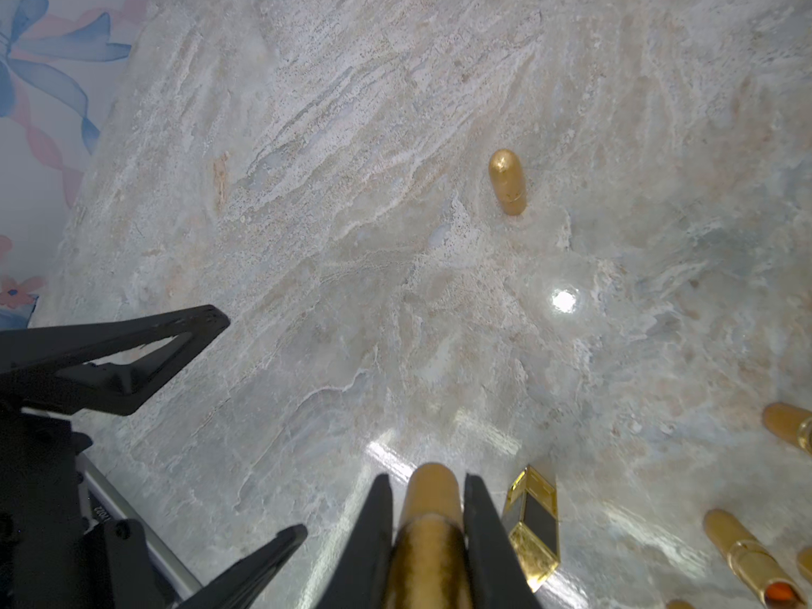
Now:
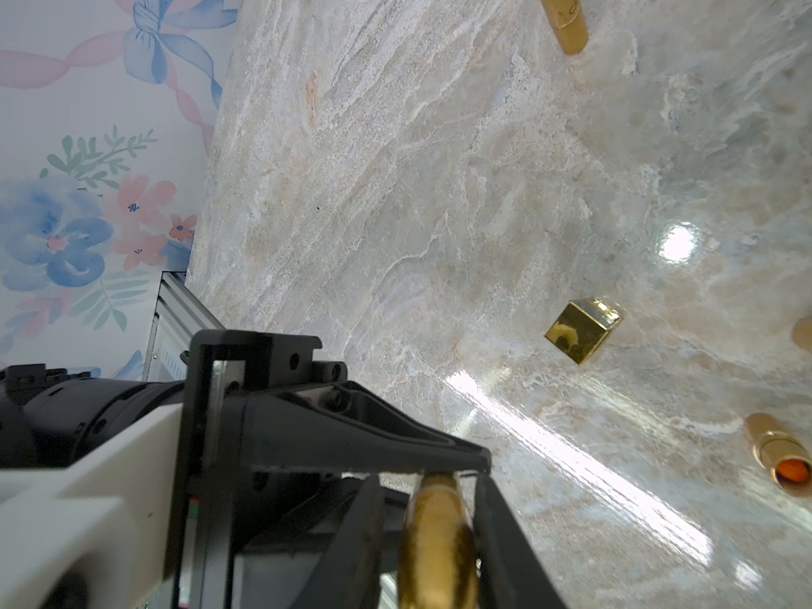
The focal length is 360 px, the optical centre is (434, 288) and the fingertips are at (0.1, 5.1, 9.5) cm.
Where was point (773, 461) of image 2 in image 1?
out of view
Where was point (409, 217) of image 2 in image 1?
[333, 343]
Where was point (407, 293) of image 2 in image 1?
[326, 430]
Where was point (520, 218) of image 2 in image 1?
[456, 368]
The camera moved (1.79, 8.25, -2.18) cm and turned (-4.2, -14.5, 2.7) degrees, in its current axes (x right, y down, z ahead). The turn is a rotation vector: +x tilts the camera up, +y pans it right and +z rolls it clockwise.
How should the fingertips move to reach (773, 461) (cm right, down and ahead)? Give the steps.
Match in image 1: out of view, so can't triangulate
Depth ≈ 15.7 cm
Right of the camera ≈ 14.9 cm
Down from the camera ≈ 7.0 cm
Offset = (right, down, depth) − fingertips = (14.9, 7.0, 15.7) − (0.1, 5.1, 9.5) = (14.8, 1.9, 6.2) cm
Would the fingertips close on that exact spot? no
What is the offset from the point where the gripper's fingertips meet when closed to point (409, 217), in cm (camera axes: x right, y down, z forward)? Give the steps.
Match in image 1: (333, 343)
Lens distortion: small, but non-square pixels can throw off triangulation
Depth ≈ 33.0 cm
Right of the camera ≈ -2.2 cm
Down from the camera ≈ -6.1 cm
Offset = (right, down, depth) − fingertips = (-2.2, -6.1, 33.0) − (0.1, 5.1, 9.5) = (-2.3, -11.2, 23.5) cm
Would the fingertips close on that exact spot? no
